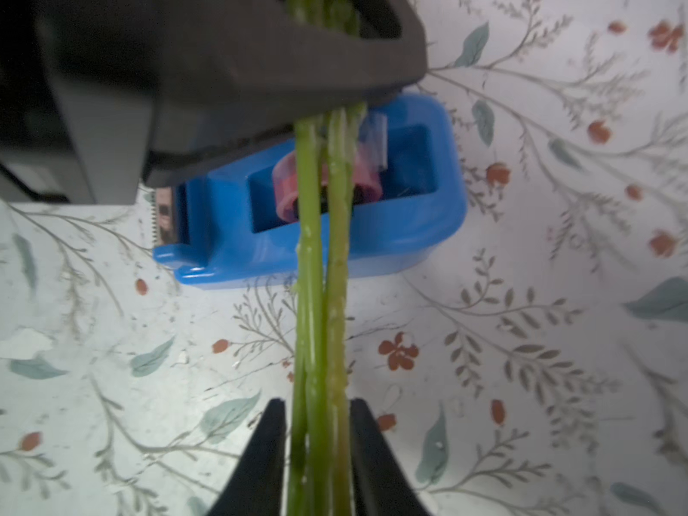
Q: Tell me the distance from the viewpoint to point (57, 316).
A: About 0.133 m.
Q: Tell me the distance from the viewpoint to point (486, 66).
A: About 0.156 m.
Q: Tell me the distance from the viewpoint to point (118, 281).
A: About 0.137 m.
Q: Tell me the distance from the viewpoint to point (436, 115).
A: About 0.099 m.
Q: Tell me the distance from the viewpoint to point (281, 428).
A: About 0.081 m.
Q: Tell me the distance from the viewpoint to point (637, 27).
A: About 0.161 m.
